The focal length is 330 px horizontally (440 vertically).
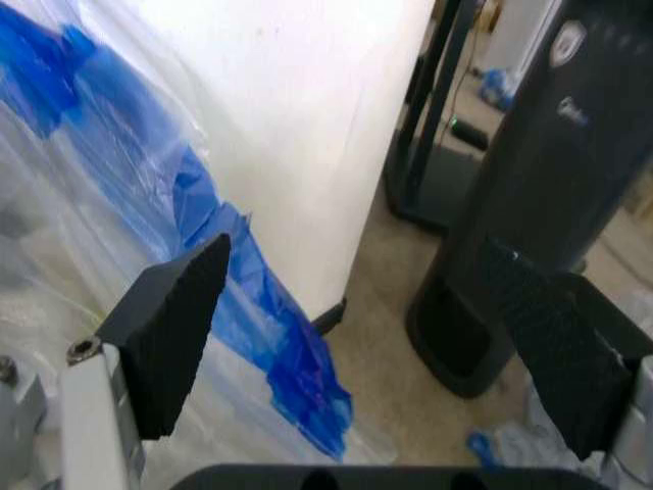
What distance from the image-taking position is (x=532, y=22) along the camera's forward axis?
194.2cm

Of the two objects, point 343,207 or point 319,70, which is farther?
point 343,207

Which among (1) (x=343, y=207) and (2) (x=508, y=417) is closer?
(1) (x=343, y=207)

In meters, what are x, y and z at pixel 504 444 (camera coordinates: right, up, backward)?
(0.356, -0.293, -0.651)

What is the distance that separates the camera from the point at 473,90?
2007 millimetres

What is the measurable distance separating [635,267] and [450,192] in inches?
38.25

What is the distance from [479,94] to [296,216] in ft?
6.29

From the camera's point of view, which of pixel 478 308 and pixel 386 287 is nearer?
pixel 478 308

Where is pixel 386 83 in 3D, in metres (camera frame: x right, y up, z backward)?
(0.084, 0.170, -0.455)

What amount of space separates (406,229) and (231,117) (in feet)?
2.69

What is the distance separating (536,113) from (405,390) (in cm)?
45.9

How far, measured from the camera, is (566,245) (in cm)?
53.4

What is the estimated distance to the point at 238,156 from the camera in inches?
13.37

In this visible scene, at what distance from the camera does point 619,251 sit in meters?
1.45

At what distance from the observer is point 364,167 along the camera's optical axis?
1.714ft

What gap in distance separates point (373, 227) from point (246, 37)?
767mm

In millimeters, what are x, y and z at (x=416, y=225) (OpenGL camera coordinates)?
(281, 51, -1013)

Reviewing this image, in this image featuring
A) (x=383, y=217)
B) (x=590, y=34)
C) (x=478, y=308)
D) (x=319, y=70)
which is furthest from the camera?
(x=383, y=217)

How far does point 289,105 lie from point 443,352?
54.2 cm

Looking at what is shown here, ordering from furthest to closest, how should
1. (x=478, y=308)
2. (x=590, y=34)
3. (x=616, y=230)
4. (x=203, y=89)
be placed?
1. (x=616, y=230)
2. (x=478, y=308)
3. (x=590, y=34)
4. (x=203, y=89)

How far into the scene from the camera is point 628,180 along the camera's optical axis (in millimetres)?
468

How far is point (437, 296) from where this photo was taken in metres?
0.71

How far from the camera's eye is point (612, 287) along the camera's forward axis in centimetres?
126.0
